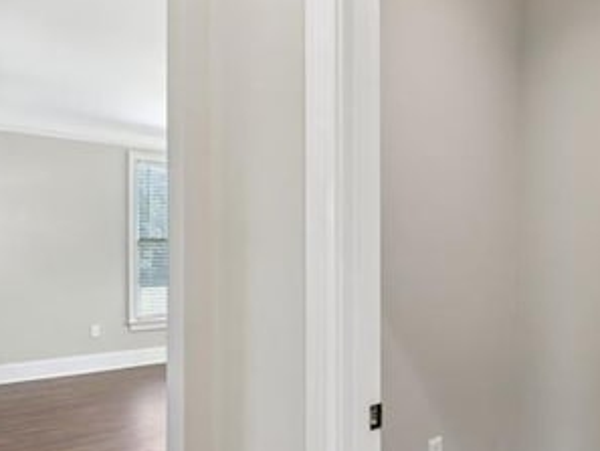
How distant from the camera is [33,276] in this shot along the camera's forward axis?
5.64 metres

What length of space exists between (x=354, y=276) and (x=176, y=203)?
0.64 metres

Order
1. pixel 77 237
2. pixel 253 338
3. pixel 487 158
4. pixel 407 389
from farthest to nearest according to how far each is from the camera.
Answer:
pixel 77 237 → pixel 487 158 → pixel 407 389 → pixel 253 338

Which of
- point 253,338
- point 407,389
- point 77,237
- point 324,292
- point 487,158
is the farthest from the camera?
point 77,237

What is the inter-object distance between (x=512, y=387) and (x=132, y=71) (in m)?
3.36

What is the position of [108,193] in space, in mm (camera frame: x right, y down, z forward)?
(-2134, -336, 6189)

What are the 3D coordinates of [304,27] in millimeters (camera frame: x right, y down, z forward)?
(11, -465, 1334)

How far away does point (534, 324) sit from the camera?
2574mm

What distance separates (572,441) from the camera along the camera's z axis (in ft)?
7.86

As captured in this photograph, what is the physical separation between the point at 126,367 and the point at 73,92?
307 cm

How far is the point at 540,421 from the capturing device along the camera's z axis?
2.52 metres

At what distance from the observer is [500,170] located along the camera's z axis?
101 inches

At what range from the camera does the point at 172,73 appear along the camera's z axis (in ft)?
5.44

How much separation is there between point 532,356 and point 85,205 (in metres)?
4.96

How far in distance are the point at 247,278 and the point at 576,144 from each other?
5.85 ft

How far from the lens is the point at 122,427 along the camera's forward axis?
4065mm

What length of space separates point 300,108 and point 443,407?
152 centimetres

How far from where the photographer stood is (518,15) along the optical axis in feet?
8.80

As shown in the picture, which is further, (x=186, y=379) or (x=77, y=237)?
(x=77, y=237)

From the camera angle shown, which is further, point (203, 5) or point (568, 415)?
point (568, 415)

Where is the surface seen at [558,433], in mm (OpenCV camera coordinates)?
(1207, 976, 2450)

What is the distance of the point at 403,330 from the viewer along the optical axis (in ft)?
7.00

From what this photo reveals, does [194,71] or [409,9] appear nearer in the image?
[194,71]
